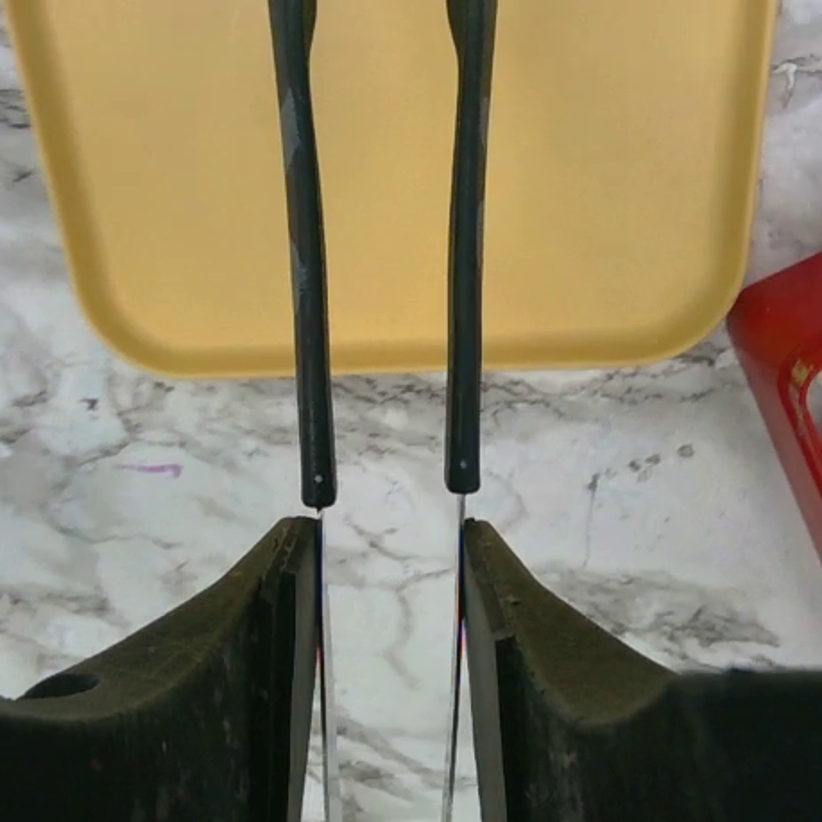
(1) If the gripper visits the marble @ (63, 484) and then comes home, is the outward part of the trip rightward as seen from the wrist camera?
Options: yes | no
Solution: no
(2) If this photo were flipped horizontally, which side would the tray @ (633, 81) be on, right or left?
Options: left | right
Solution: left
(3) To slide the marble @ (63, 484) away from the centre of the photo, which side of it should you push on, right or left?
Options: left | right
Solution: right
